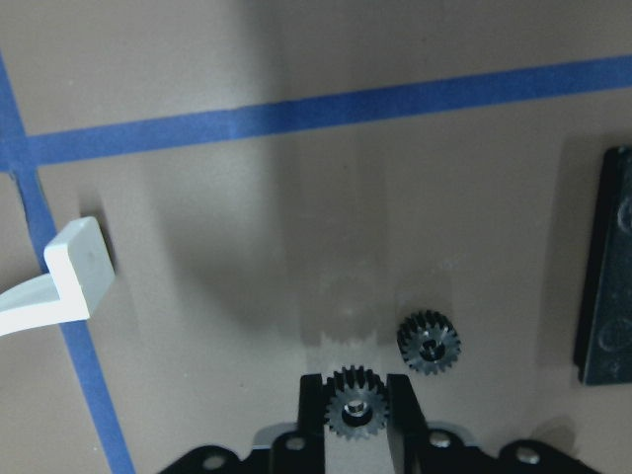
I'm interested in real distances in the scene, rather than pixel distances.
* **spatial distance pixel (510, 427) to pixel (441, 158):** 117 mm
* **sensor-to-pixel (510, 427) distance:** 189 mm
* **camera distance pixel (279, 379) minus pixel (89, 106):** 33 mm
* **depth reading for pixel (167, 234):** 160 mm
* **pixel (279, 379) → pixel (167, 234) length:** 71 mm
